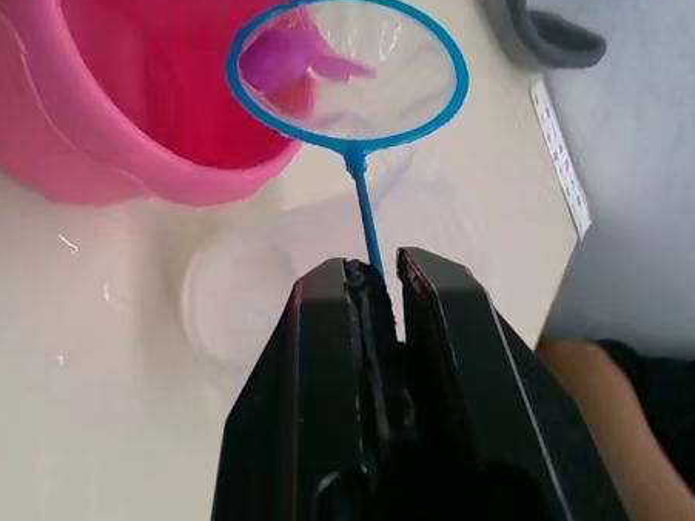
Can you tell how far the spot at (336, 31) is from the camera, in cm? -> 20.1 centimetres.
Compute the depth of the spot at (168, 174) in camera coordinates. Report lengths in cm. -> Estimated at 19.4 centimetres.
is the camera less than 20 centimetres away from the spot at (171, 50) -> No
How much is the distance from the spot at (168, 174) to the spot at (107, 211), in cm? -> Straight line: 9.2 centimetres.
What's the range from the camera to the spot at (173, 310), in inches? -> Close to 11.5 inches.
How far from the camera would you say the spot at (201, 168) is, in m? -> Roughly 0.197 metres from the viewpoint.
